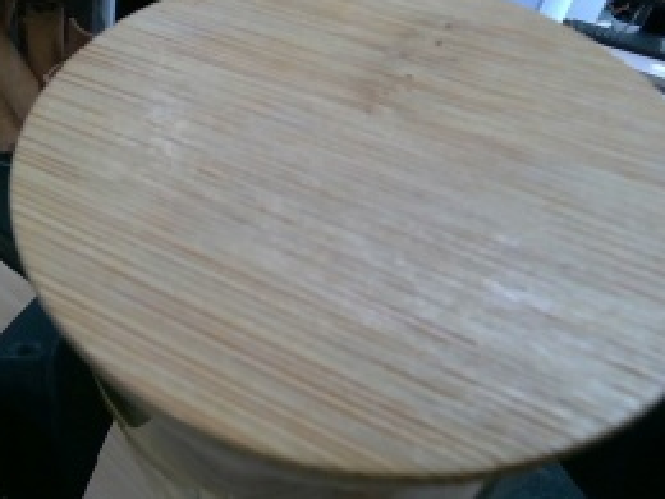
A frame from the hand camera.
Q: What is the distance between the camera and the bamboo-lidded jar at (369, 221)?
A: It's about 0.044 metres away.
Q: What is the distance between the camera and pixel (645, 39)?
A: It's about 1.516 metres away.
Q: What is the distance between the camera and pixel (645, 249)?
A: It's about 0.044 metres away.
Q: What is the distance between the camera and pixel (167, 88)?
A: It's about 0.051 metres away.
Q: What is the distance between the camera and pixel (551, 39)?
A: It's about 0.062 metres away.
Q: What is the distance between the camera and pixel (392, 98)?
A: It's about 0.053 metres away.
